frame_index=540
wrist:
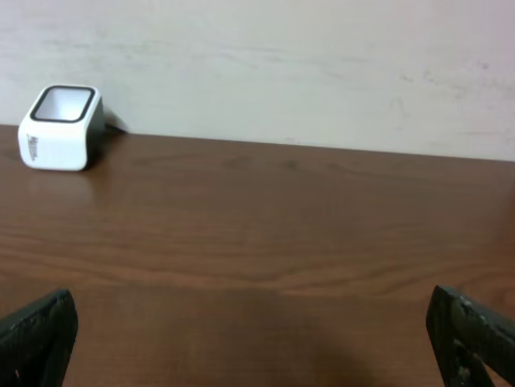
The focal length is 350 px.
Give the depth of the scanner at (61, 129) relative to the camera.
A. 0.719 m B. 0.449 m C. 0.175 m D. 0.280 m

B

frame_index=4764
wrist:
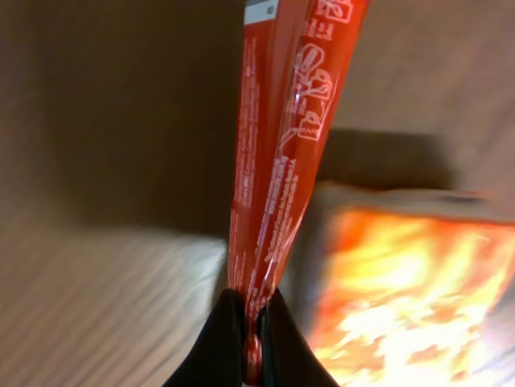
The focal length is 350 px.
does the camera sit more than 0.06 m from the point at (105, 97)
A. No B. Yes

B

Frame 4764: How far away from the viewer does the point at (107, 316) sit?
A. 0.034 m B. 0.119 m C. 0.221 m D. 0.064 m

B

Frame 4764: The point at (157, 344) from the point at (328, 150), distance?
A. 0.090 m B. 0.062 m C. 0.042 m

A

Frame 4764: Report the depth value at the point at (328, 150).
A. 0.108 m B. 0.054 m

A

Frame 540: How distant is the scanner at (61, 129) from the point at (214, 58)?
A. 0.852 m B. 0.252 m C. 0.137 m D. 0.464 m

B

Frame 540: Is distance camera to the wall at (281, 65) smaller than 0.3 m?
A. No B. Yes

A

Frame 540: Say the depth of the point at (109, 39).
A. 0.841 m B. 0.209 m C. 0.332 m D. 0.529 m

D

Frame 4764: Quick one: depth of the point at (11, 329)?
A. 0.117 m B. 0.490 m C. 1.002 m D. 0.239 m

A

